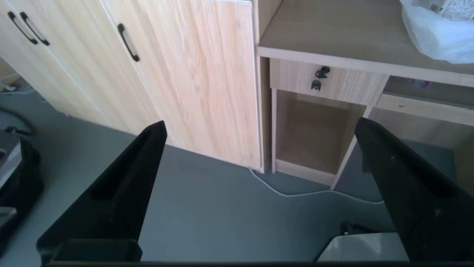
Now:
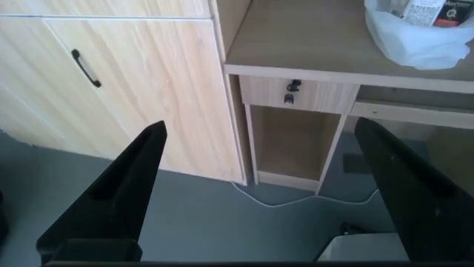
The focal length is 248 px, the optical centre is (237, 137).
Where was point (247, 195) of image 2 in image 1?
[263, 182]
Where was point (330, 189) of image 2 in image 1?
[346, 185]
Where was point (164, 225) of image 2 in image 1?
[182, 201]
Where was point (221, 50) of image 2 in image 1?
[256, 32]
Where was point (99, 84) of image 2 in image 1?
[138, 59]
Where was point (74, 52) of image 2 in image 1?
[120, 26]
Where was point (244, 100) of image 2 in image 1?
[271, 84]
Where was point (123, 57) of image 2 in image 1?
[163, 34]
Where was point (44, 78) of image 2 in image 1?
[89, 51]
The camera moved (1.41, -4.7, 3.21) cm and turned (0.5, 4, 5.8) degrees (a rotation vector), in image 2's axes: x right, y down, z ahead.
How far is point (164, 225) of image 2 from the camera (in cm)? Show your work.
Same point in image 1: (182, 201)
Lens distortion: small
Without the rotation = (182, 201) rotated by (-0.5, -4, -5.8) degrees = (170, 211)
Parallax in y = 211 - 225 = -14 px
Pixels from centre = 211 - 137 = 74 px
Depth = (focal length * move down - pixels from centre * move ahead) / parallax = (248 * (-4.7) - 74 * 3.21) / (-14) = (-1165.6 - 237.54) / (-14) = -1403.14 / (-14) = 100.2 cm
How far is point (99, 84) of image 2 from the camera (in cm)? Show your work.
Same point in image 1: (138, 59)
Lens distortion: small
Without the rotation = (138, 59) rotated by (-0.5, -4, -5.8) degrees = (110, 70)
Parallax in y = 70 - 84 = -14 px
Pixels from centre = 70 - 137 = -67 px
Depth = (focal length * move down - pixels from centre * move ahead) / parallax = (248 * (-4.7) - (-67) * 3.21) / (-14) = (-1165.6 - (-215.07)) / (-14) = -950.53 / (-14) = 67.9 cm
